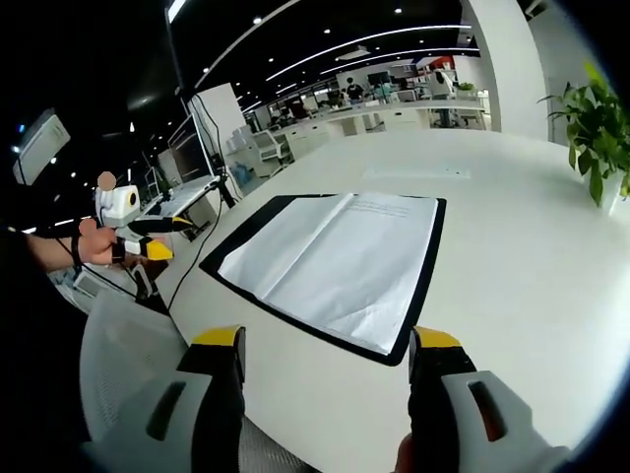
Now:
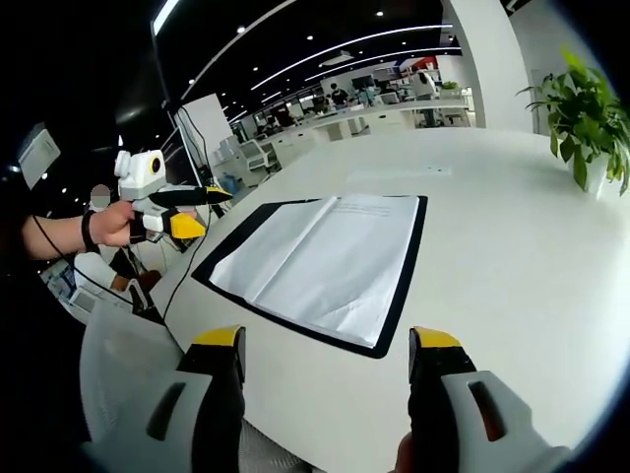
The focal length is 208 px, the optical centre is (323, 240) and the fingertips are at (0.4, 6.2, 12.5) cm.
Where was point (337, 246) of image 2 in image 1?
[353, 246]
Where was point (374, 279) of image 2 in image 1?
[391, 284]
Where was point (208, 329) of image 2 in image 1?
[209, 327]
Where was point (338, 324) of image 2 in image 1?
[353, 329]
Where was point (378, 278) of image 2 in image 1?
[395, 283]
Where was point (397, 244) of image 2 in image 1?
[415, 248]
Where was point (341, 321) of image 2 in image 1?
[356, 326]
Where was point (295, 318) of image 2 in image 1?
[308, 319]
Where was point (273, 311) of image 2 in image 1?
[284, 310]
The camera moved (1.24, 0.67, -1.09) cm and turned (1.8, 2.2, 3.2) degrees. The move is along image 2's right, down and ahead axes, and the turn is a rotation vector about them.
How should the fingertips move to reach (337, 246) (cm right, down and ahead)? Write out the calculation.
In image 1: (353, 246)
Lens distortion: small
With the camera's turn undone = (353, 246) rotated by (-1.8, -2.2, -3.2) degrees = (345, 251)
Parallax in x = 345 - 337 = 8 px, too small to triangulate
Depth by eye: about 32.9 cm
Right of the camera = (x - centre x) * depth / focal length = (337 - 323) * 32.9 / 208 = 2.2 cm
Down from the camera = (y - centre y) * depth / focal length = (246 - 240) * 32.9 / 208 = 0.9 cm
Offset = (right, down, depth) - fingertips = (2.2, 0.9, 32.9) - (0.4, 6.2, 12.5) = (1.8, -5.3, 20.4) cm
Between the fingers? no
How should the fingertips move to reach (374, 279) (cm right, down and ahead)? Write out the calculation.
In image 1: (391, 284)
Lens distortion: too large to triangulate
Depth by eye: about 25.0 cm
Right of the camera: about 6.4 cm
Down from the camera: about 4.8 cm
Offset = (right, down, depth) - fingertips = (6.4, 4.8, 25.0) - (0.4, 6.2, 12.5) = (6.0, -1.4, 12.5) cm
Between the fingers? no
